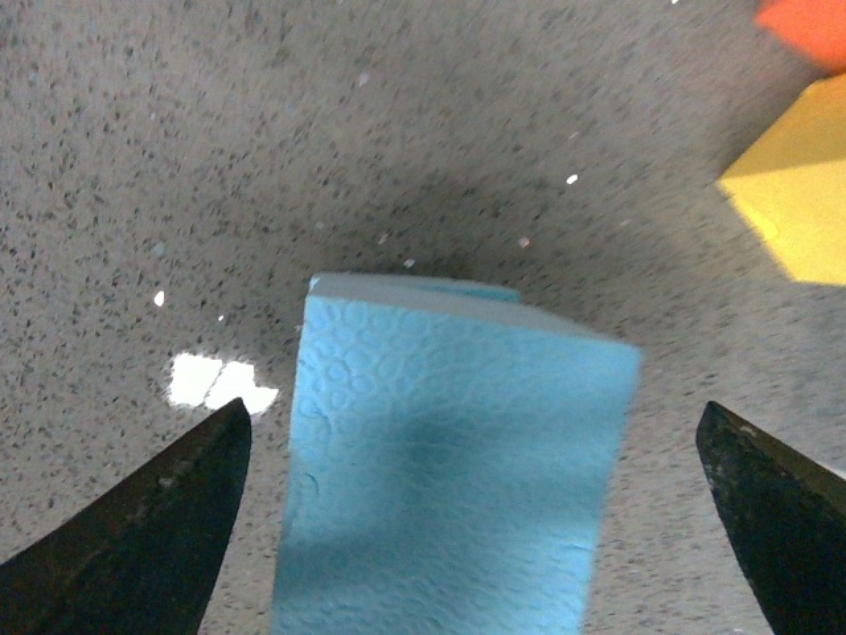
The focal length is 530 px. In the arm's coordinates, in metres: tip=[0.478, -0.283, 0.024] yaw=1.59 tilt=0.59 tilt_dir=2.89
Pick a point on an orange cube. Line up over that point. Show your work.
Orange cube: pixel (812, 25)
Where the gripper would land: (475, 420)
Gap right in the picture: about 0.160 m
Gap up in the picture: about 0.147 m
Picture right, in the arm's axes = (cos(yaw), sin(yaw)) = (cos(1.59), sin(1.59)) = (-0.019, 1.000)
Picture up, in the arm's axes = (-sin(yaw), cos(yaw)) = (-1.000, -0.019)
Move = gap right * picture right + gap up * picture up = 0.160 * (-0.019, 1.000) + 0.147 * (-1.000, -0.019) = (-0.150, 0.157) m
Target = tip + move = (0.478, -0.283) + (-0.150, 0.157) = (0.328, -0.126) m
Distance to move = sqrt((-0.150)^2 + 0.157^2) = 0.217 m
Already lined up (within 0.02 m)? 0.217 >= 0.02, so no
